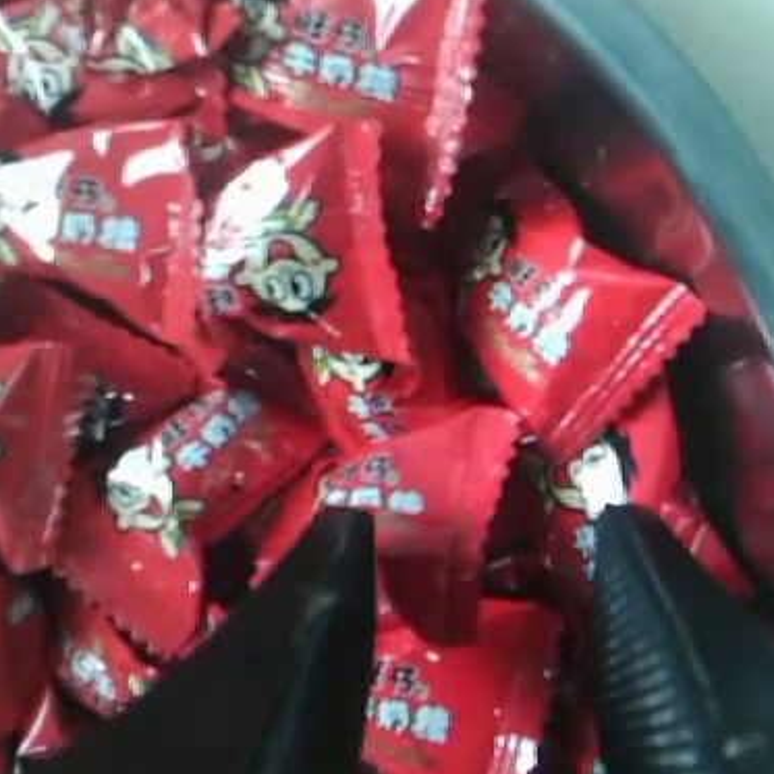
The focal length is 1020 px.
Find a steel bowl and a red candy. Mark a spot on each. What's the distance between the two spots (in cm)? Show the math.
Steel bowl: at (640, 140), depth ≈ 11.8 cm
Red candy: at (569, 328), depth ≈ 13.2 cm
Difference across the image ≈ 2.3 cm
Depth difference = 13.2 - 11.8 = 1.4 cm
Total distance = √(difference across the image² + depth difference²) = √(2.3² + 1.4²) = 2.7 cm
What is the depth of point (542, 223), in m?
0.14
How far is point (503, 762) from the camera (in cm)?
13.1
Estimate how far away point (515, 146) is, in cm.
14.2
